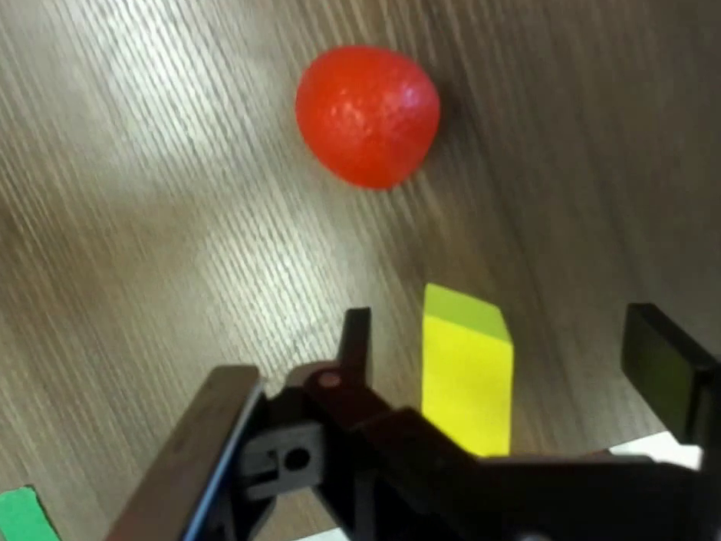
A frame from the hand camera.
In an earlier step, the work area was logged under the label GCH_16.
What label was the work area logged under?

GCH_16

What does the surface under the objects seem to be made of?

Wood or wood-effect laminate

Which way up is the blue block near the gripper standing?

The block is yellow, not blue.

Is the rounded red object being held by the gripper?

No, it is resting on the surface away from the gripper.

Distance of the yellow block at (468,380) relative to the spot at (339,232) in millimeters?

71 mm

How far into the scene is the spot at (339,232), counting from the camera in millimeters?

210 mm

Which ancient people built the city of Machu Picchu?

The Inca built Machu Picchu in the 15th century.

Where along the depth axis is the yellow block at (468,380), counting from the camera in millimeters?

196 mm

